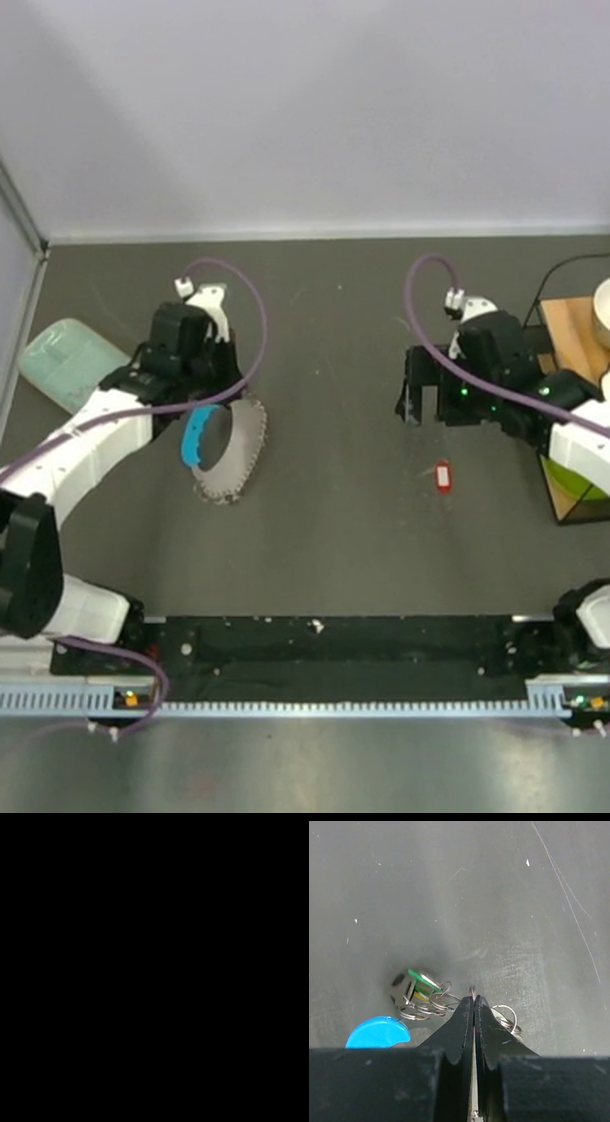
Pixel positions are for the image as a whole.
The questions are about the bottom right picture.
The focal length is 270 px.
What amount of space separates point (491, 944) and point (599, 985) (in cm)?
13.5

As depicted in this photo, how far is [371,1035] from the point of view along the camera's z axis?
0.631 feet

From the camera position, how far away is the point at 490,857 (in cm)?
24.5

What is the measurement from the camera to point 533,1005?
0.886 feet

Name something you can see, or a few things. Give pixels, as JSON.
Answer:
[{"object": "keyring", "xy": [378, 1032]}]

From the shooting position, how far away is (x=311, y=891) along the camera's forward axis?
218 mm

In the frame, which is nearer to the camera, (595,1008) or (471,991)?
(471,991)

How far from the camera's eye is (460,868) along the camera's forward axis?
240 mm

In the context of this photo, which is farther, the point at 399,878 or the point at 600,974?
the point at 600,974

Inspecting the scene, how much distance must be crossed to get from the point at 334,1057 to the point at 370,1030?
167 millimetres

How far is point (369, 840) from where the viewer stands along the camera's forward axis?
0.730 ft

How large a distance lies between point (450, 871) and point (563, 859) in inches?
4.64

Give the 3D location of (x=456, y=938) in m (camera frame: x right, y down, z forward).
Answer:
(-0.002, -0.031, 0.246)

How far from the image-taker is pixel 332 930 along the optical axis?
0.224 metres

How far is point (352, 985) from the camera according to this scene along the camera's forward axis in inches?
9.10

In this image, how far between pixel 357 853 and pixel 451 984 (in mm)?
137

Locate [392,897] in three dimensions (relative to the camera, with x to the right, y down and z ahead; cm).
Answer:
(-5.8, -6.4, 23.1)

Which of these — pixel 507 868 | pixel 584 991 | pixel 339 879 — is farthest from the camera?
pixel 584 991
